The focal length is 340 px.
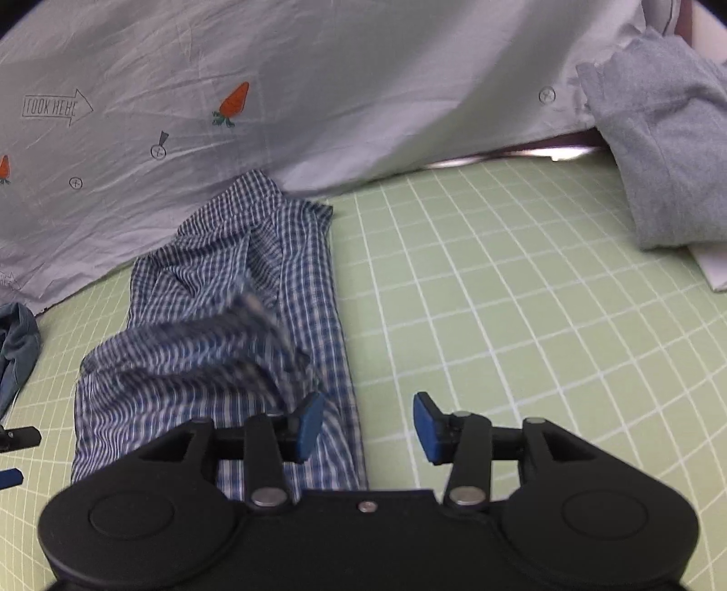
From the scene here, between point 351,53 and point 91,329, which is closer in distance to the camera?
point 351,53

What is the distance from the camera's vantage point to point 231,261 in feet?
1.16

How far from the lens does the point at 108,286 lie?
17.55 inches

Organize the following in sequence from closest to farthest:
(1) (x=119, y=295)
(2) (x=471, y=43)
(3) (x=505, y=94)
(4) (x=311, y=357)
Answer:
(4) (x=311, y=357)
(2) (x=471, y=43)
(3) (x=505, y=94)
(1) (x=119, y=295)

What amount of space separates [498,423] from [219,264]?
1.063ft

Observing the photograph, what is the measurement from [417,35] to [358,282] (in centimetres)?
31.0

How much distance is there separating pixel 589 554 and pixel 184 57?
19.68 inches

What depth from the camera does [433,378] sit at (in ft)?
0.79

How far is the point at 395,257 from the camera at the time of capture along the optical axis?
0.33 metres

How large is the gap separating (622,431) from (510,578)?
0.699 feet

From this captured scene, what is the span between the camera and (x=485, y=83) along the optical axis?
337mm

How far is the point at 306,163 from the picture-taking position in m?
0.43

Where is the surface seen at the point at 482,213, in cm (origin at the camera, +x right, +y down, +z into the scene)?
(12.5, -11.5, 36.0)

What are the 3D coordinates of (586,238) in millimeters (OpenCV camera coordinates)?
(229, -81, 304)

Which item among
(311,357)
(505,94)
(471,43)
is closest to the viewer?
(311,357)

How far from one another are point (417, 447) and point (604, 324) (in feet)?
0.60

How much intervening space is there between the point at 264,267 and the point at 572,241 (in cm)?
32.4

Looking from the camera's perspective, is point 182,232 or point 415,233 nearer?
point 415,233

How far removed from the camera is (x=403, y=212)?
1.263ft

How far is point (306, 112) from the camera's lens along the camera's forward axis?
372 millimetres

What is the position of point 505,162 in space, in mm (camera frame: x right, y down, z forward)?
(195, -223, 434)

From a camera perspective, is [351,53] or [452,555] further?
[351,53]

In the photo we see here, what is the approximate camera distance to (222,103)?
1.101 feet
